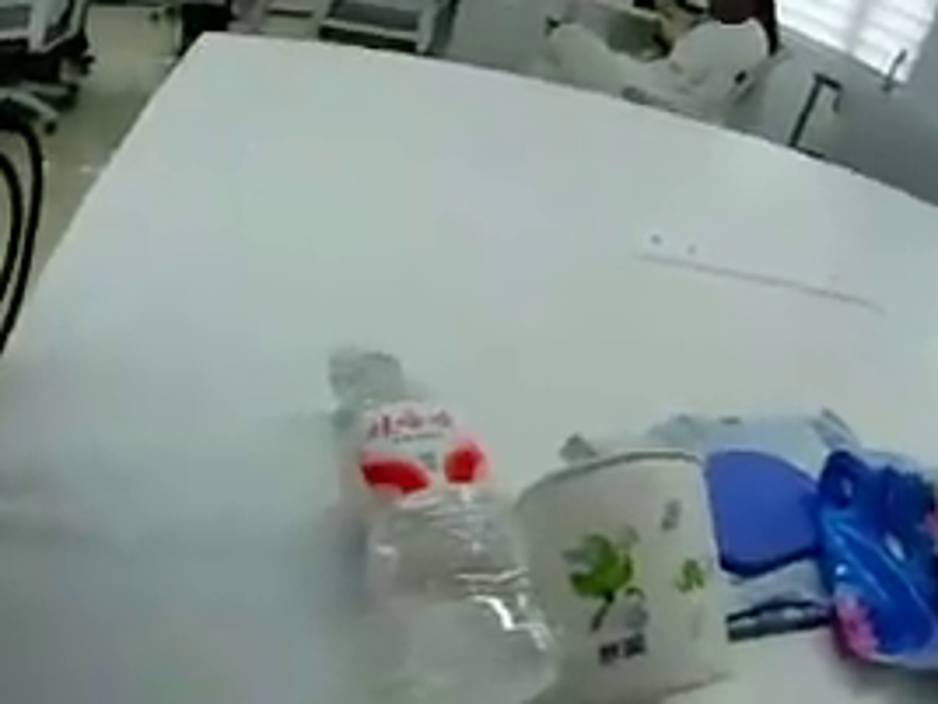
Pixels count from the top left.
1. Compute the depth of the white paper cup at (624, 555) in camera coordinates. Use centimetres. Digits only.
24.5
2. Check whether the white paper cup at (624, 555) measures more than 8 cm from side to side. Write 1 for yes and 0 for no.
0
